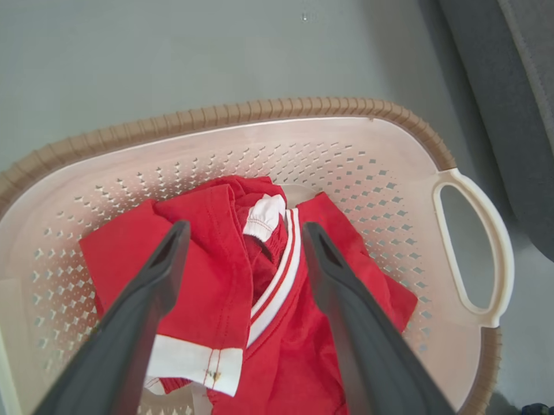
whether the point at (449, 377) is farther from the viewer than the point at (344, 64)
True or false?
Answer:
false
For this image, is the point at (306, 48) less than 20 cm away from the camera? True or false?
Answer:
false
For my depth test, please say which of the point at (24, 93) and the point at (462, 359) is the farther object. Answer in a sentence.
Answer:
The point at (24, 93) is deeper.
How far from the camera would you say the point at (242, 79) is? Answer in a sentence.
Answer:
The depth is 34.1 cm.
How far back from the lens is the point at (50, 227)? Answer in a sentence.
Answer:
I'd estimate 13.9 cm.
